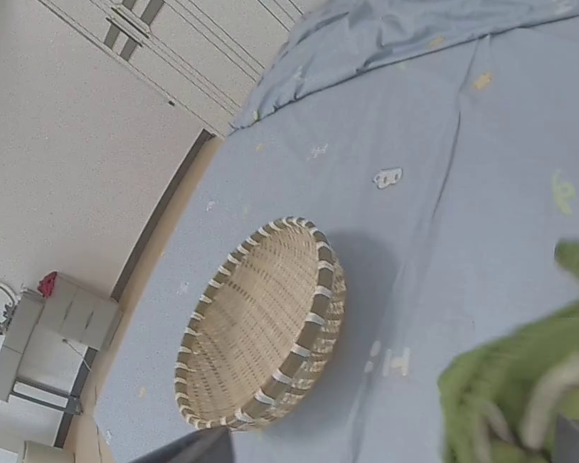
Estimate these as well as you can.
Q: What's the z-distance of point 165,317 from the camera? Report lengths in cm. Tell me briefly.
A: It's roughly 83.0cm from the lens.
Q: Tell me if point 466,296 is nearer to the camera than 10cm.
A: no
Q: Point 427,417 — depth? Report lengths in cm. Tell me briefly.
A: Somewhere near 27.3cm.
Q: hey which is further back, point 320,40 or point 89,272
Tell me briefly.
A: Point 89,272, by depth.
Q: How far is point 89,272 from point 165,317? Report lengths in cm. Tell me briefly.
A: That's roughly 247.5cm.
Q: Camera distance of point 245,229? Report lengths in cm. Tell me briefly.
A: 73.6cm, roughly.
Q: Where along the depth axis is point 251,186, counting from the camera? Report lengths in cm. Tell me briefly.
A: 83.7cm or so.
